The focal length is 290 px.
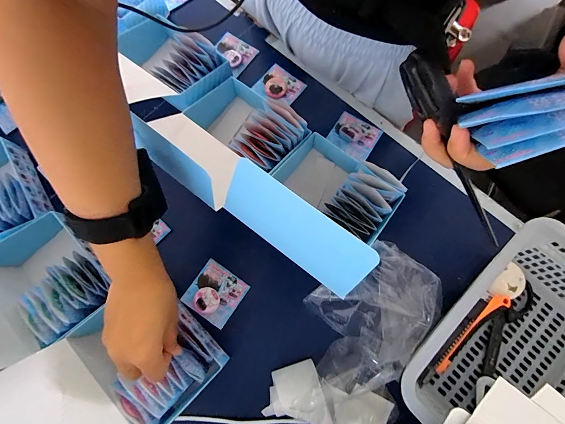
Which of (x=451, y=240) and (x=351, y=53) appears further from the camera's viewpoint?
(x=451, y=240)

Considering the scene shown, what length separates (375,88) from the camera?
41.3 cm

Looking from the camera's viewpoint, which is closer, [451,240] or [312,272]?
[312,272]

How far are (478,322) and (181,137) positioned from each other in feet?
1.43

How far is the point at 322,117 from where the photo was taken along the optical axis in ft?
1.53

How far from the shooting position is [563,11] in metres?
1.18

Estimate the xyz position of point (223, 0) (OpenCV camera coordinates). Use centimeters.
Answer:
(-10.7, -38.5, 53.6)

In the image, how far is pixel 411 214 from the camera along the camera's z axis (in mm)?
440

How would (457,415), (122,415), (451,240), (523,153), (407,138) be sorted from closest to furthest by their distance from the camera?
1. (523,153)
2. (457,415)
3. (122,415)
4. (451,240)
5. (407,138)

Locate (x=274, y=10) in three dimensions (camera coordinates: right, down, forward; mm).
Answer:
(-10, -263, 384)

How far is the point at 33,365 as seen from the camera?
0.956 ft

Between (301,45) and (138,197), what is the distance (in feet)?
0.97

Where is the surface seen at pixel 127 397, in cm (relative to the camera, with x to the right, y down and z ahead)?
(-16.8, 20.1, 32.1)

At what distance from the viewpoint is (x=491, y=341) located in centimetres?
37.1

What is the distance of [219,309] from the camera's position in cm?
39.1

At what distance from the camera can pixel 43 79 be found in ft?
0.53

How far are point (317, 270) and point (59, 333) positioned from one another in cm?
30.2

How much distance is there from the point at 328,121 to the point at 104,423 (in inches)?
18.33

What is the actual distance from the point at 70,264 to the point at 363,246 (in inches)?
13.53

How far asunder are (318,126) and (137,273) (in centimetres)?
33.4

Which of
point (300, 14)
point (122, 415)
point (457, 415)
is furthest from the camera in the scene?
point (300, 14)

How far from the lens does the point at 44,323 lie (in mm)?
337

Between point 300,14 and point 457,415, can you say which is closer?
point 457,415
